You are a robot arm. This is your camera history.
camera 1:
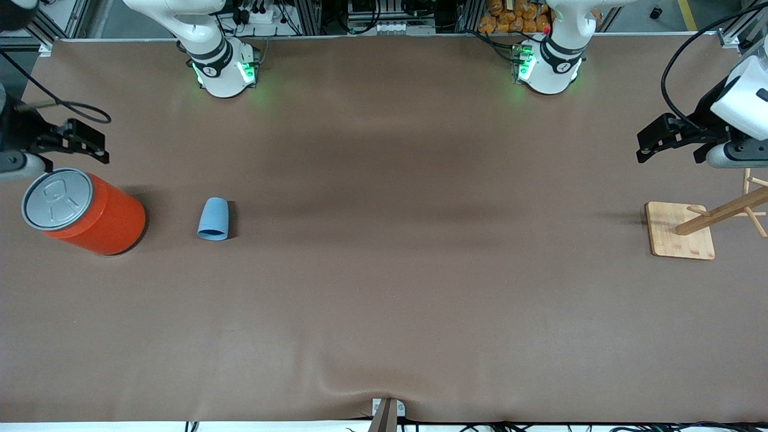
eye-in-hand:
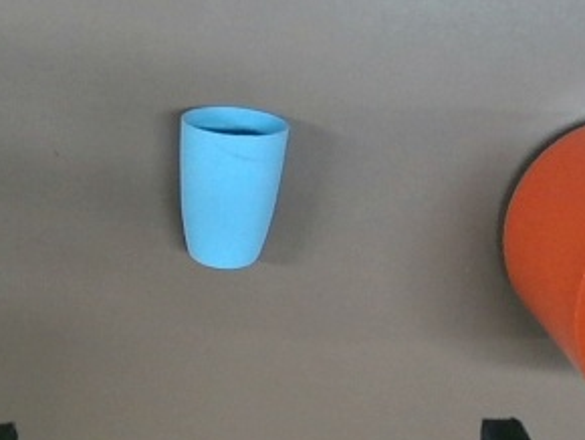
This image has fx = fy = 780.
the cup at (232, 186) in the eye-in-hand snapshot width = 71 millimetres
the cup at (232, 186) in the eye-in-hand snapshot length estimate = 122 millimetres
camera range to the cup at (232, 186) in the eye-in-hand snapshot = 539 millimetres
